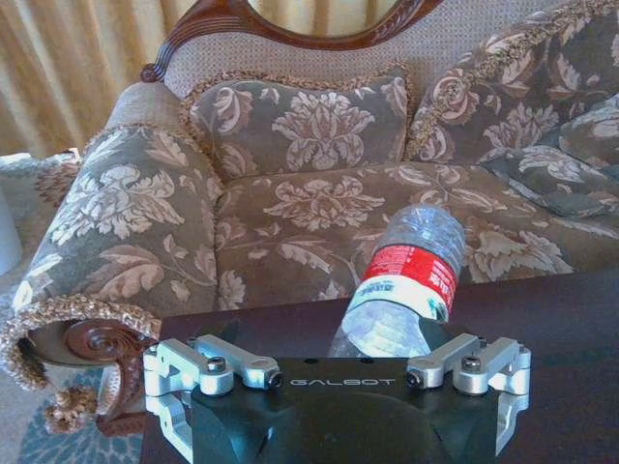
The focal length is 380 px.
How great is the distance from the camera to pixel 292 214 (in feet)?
3.26

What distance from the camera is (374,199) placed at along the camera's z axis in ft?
3.50

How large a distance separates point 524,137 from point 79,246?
1.27 meters

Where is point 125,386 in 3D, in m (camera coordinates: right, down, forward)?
(-0.377, 0.302, 0.767)

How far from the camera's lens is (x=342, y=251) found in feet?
2.89

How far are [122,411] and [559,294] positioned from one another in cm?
88.2

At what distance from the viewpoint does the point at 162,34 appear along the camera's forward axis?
1622mm

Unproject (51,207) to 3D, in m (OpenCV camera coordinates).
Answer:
(-1.164, -0.136, 1.693)

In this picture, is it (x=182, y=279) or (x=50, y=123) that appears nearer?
(x=182, y=279)

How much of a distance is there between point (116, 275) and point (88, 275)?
0.04m

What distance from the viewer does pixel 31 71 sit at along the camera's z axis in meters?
1.62

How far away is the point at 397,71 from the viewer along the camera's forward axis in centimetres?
120.8

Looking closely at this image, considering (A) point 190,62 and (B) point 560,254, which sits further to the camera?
(A) point 190,62

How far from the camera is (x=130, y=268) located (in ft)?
2.02

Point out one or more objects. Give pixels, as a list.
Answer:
- bottle (406, 280)

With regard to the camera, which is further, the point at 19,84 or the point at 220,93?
the point at 19,84

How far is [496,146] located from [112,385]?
1.25m

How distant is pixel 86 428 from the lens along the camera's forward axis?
0.99 m
